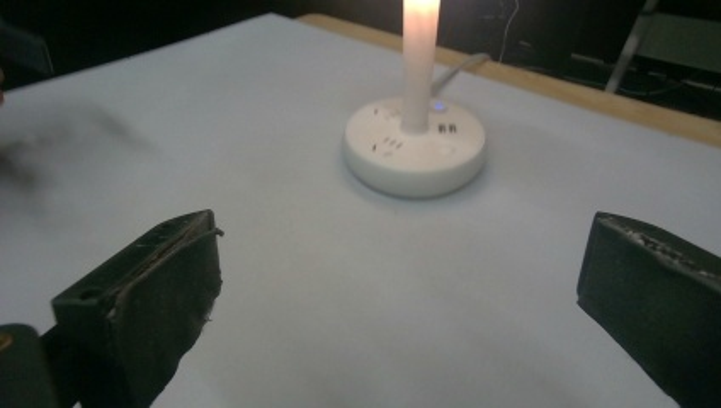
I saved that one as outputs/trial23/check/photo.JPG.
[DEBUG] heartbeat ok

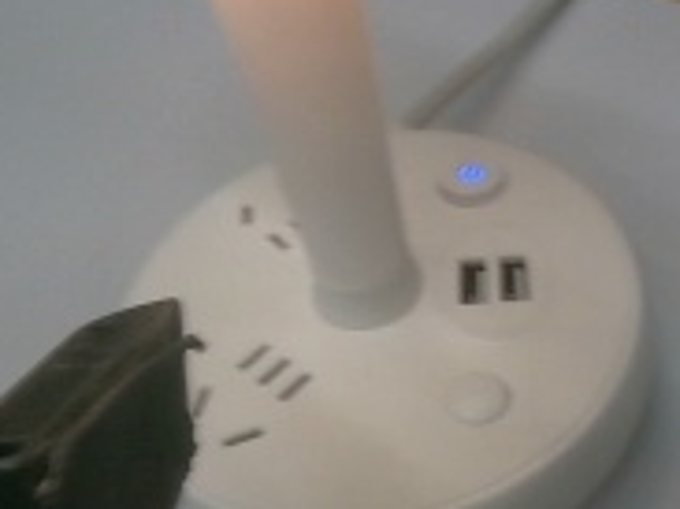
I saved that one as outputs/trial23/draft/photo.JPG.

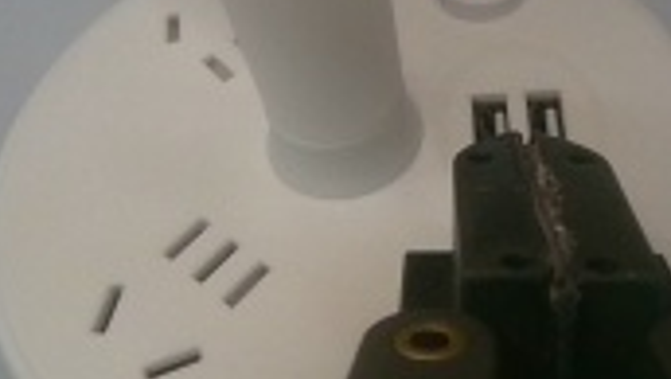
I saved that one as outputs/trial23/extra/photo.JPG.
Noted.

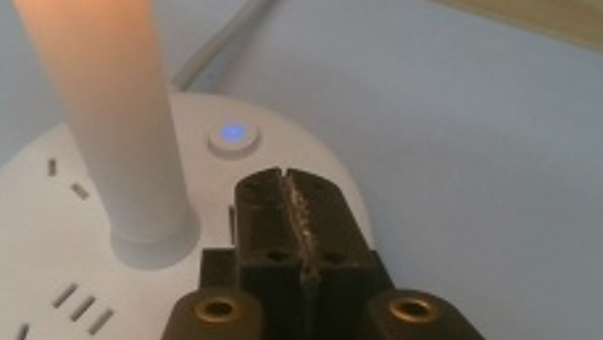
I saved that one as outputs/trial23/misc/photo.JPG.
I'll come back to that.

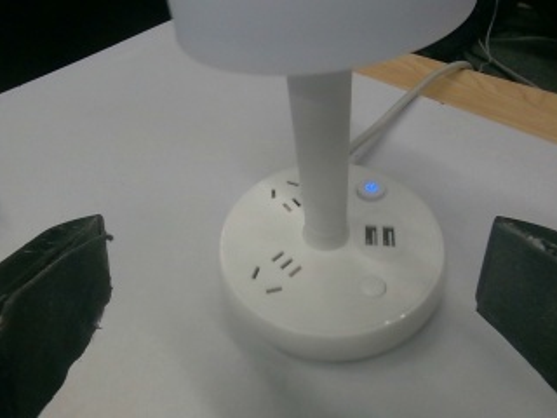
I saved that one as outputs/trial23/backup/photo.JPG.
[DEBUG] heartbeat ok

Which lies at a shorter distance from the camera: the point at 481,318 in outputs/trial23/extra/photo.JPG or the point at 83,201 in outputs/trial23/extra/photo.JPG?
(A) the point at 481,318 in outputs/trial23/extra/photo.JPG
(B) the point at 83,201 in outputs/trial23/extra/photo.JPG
(A) the point at 481,318 in outputs/trial23/extra/photo.JPG
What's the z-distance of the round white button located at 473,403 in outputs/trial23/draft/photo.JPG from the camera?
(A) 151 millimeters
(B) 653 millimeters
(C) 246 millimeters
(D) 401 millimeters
(A) 151 millimeters
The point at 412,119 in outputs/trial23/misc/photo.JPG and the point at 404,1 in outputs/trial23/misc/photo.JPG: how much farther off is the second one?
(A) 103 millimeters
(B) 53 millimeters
(B) 53 millimeters
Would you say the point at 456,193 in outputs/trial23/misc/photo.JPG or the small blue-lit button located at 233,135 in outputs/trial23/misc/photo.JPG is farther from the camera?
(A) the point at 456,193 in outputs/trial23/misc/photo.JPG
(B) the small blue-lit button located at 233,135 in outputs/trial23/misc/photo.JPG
(A) the point at 456,193 in outputs/trial23/misc/photo.JPG
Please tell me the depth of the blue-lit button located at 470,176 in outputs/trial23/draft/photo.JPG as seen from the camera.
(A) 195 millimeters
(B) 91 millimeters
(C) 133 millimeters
(A) 195 millimeters
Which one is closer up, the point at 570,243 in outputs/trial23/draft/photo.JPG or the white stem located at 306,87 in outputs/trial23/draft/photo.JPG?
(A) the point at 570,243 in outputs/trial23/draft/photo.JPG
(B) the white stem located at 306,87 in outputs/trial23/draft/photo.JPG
(B) the white stem located at 306,87 in outputs/trial23/draft/photo.JPG
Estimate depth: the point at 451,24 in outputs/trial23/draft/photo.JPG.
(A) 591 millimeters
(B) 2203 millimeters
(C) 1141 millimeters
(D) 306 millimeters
(D) 306 millimeters
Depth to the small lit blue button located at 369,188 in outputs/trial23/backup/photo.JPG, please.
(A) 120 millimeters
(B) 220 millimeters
(B) 220 millimeters
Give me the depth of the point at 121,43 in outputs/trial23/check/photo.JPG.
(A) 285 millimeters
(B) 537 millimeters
(B) 537 millimeters
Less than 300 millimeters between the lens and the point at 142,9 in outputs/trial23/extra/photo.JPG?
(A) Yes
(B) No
(A) Yes
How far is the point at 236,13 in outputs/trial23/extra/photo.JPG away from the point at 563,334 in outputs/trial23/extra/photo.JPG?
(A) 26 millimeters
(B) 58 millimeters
(B) 58 millimeters
